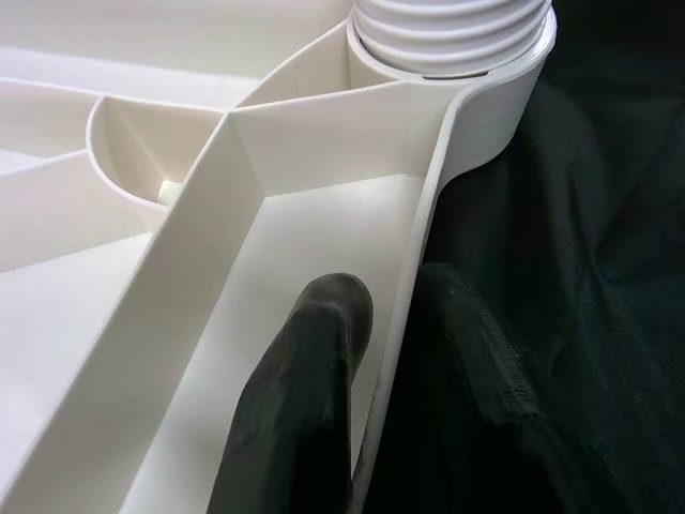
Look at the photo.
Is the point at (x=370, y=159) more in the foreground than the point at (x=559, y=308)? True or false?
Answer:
False.
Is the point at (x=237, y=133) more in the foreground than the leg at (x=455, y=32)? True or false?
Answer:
False.
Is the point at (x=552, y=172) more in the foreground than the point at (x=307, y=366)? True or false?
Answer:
False.
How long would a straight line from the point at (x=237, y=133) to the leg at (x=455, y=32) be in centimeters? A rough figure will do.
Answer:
Approx. 7 cm.
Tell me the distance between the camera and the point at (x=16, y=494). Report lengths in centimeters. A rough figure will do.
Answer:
Approx. 8 cm.
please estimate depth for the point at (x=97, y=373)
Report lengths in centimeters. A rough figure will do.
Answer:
Approx. 9 cm.
